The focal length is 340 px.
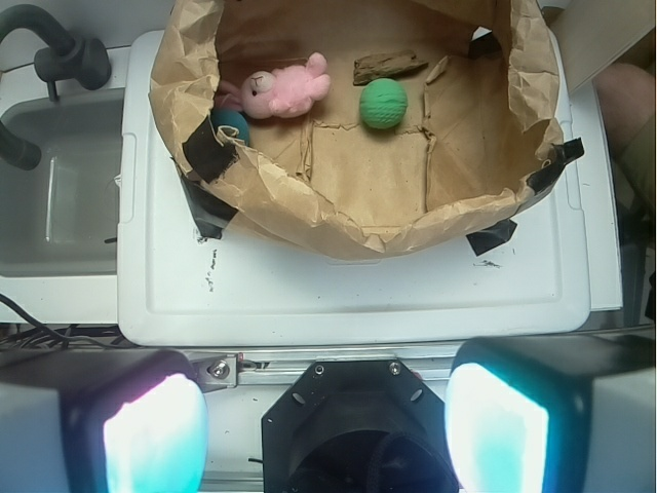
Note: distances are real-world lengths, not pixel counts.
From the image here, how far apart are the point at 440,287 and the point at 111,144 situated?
0.34 metres

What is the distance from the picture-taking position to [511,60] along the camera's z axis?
0.20m

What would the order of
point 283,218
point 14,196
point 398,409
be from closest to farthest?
point 283,218, point 398,409, point 14,196

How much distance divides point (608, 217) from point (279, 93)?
12.07 inches

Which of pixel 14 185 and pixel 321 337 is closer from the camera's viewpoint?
pixel 321 337

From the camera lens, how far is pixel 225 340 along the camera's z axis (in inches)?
11.03

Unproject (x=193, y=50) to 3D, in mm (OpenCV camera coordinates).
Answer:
(-71, -120, 196)

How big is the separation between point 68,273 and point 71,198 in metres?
0.08

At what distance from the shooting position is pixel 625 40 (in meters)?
0.22

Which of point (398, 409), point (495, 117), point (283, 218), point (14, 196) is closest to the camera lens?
point (283, 218)

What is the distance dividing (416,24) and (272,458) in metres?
0.38

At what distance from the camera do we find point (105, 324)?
0.968 feet

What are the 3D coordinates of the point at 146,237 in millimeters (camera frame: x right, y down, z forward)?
(-144, -12, 290)

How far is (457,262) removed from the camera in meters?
0.28

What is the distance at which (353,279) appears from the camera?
28.2 centimetres

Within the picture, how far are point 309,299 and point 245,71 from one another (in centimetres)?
20.9

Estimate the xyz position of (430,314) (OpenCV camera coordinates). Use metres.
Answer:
(0.098, 0.052, 0.278)

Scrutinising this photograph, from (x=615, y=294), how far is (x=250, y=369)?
32.5cm

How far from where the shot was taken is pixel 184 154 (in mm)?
179

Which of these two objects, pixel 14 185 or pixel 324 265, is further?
pixel 14 185

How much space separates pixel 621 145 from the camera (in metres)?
0.43

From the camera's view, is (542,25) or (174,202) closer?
(542,25)

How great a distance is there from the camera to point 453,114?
0.953ft
